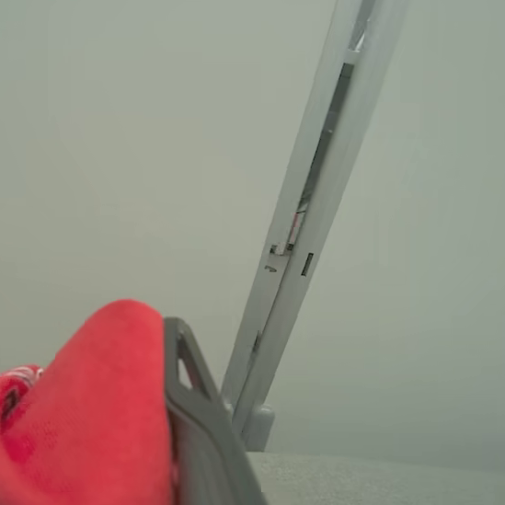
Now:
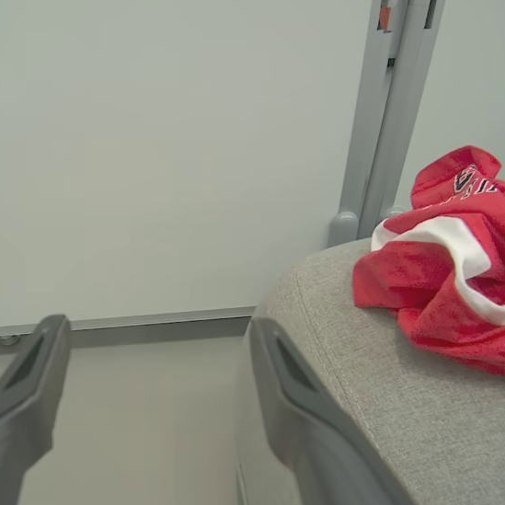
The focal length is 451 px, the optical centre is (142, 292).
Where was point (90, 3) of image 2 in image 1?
[35, 186]
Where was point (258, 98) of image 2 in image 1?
[163, 294]
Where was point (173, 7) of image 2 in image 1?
[105, 208]
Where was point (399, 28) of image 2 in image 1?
[282, 267]
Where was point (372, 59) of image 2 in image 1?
[258, 285]
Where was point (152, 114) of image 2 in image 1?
[69, 285]
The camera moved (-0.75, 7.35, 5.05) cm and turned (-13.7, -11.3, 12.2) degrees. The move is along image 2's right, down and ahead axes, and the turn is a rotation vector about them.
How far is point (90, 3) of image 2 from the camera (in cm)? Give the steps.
Same point in image 1: (35, 186)
Lens distortion: too large to triangulate
Depth by eye ≈ 48.7 cm
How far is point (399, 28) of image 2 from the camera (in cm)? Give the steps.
Same point in image 1: (282, 267)
Lens distortion: too large to triangulate
Depth by eye ≈ 51.2 cm
